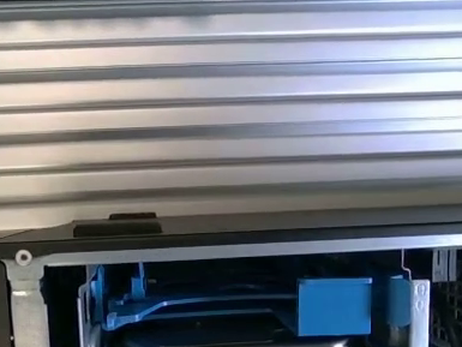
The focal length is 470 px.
### If you traced a finger across the picture starting from its right side, would it hit the disk at pixel 229,343 after the blue plastic bracket at pixel 335,307?
1. no
2. yes
2

### If the disk at pixel 229,343 were stacked directly on top of the blue plastic bracket at pixel 335,307, which way would the disk at pixel 229,343 have to shift sideways in the image: right or left?
1. right
2. left
1

